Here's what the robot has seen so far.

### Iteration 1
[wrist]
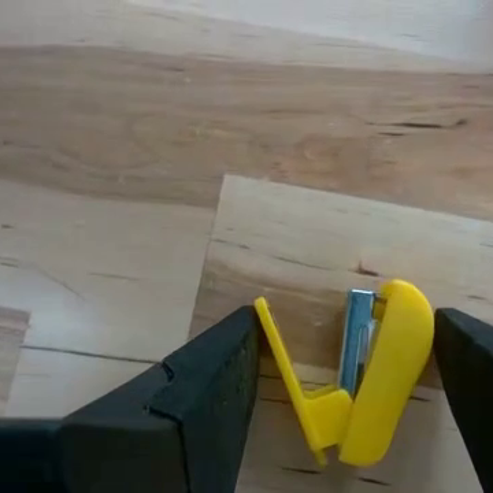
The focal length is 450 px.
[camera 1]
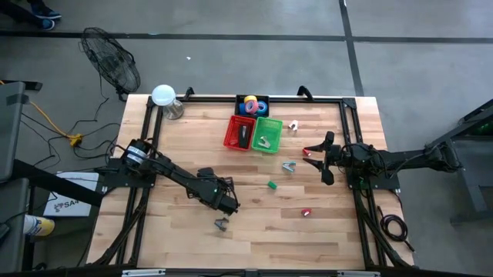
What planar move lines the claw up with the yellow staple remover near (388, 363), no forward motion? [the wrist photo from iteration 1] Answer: 7 millimeters to the right; 1 millimeter down

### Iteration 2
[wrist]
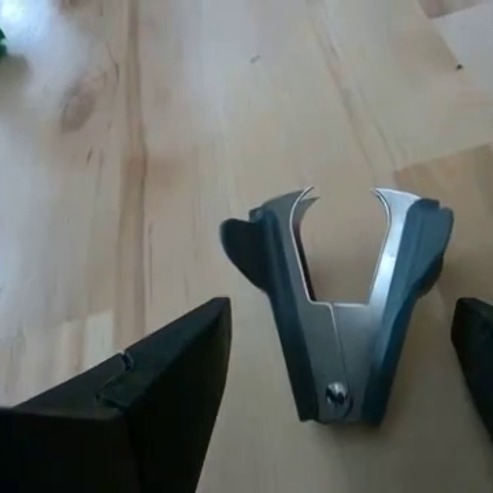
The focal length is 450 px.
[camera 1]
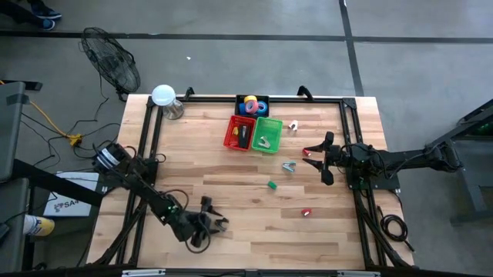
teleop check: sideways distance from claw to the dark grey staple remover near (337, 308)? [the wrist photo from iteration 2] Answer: 4 millimeters to the left
